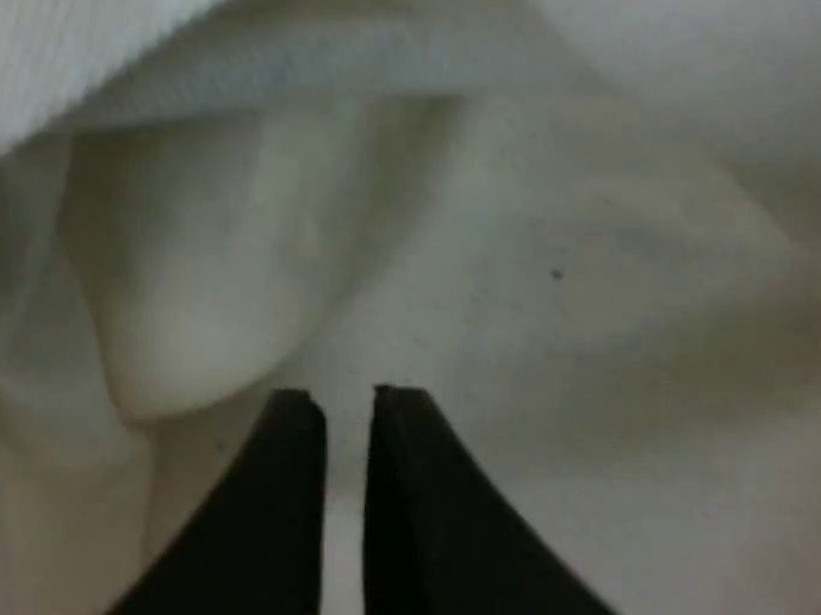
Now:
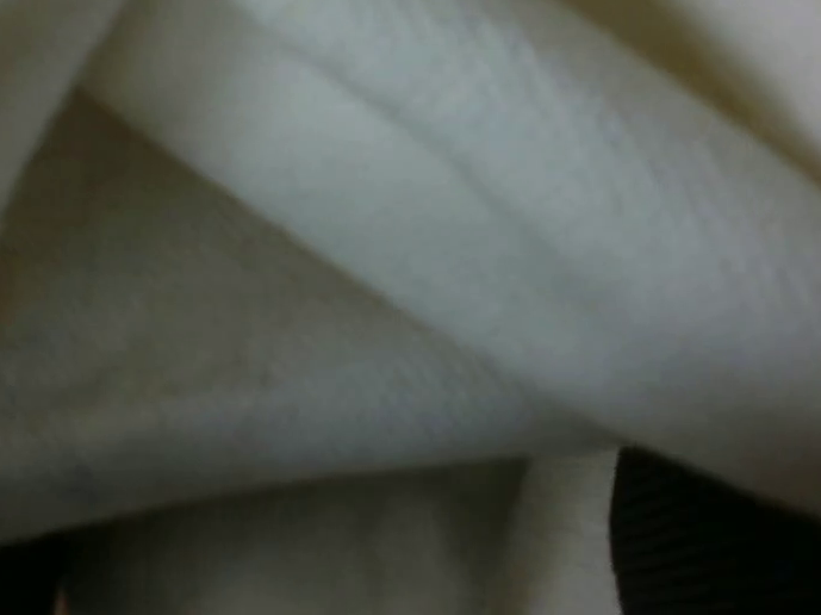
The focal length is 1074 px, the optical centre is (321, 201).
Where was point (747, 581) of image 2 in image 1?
on the gripper
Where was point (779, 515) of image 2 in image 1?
on the gripper
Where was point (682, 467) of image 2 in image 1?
on the gripper
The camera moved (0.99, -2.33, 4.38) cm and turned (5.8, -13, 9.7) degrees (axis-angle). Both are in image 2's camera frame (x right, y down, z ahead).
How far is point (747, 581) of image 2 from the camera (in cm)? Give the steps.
Same point in image 1: it moves with the camera, so can't triangulate
Depth ≈ 8.5 cm
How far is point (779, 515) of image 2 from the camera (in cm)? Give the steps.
Same point in image 1: it moves with the camera, so can't triangulate
Depth ≈ 8.7 cm
